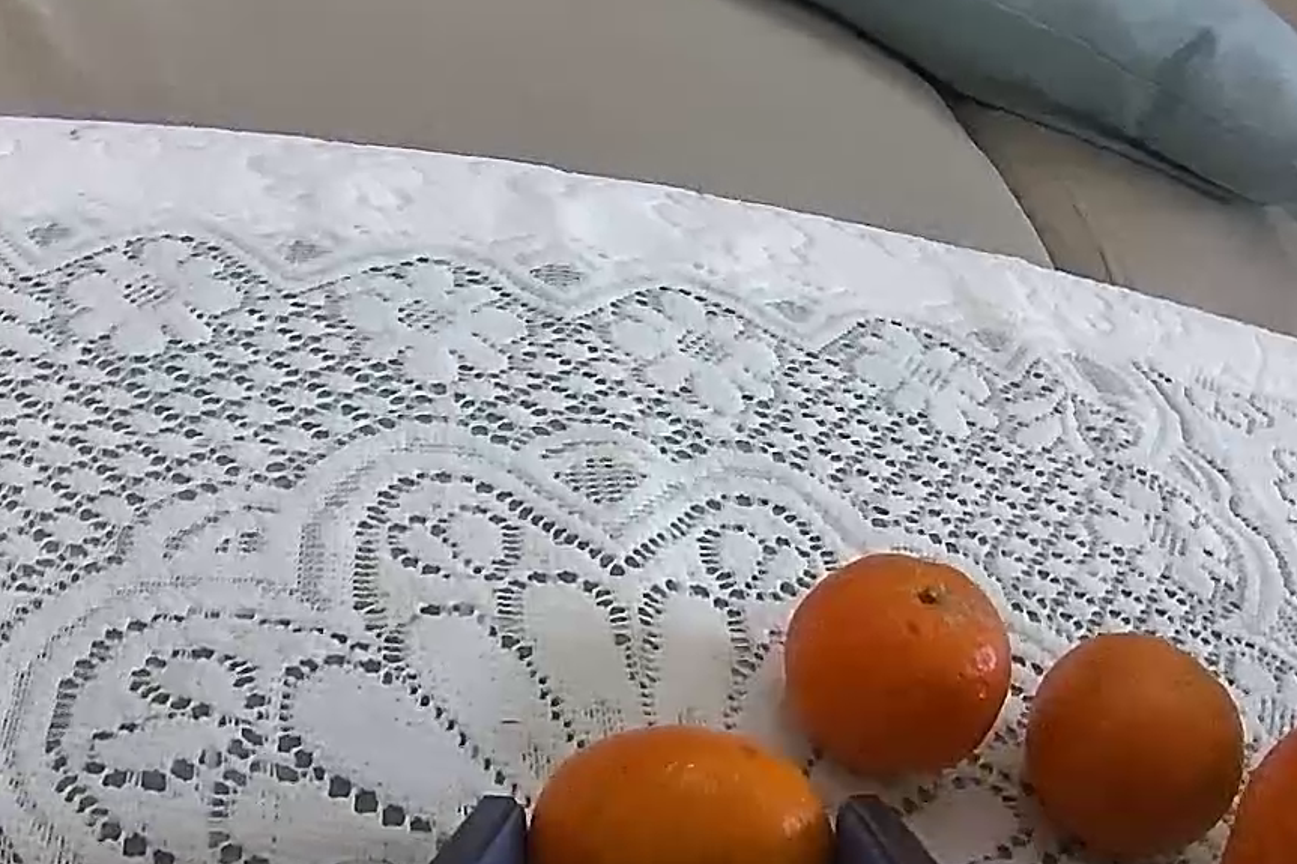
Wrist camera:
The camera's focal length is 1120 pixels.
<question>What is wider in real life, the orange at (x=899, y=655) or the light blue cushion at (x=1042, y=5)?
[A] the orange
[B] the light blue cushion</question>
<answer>[B]</answer>
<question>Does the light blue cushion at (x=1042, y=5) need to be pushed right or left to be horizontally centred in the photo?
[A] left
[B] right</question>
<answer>[A]</answer>
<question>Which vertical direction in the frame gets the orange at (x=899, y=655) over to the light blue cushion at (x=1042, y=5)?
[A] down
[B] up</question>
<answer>[B]</answer>
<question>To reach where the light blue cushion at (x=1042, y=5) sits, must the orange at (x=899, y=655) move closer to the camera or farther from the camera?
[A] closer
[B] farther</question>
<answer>[B]</answer>
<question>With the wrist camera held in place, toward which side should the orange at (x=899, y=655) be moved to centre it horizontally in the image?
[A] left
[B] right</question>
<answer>[A]</answer>
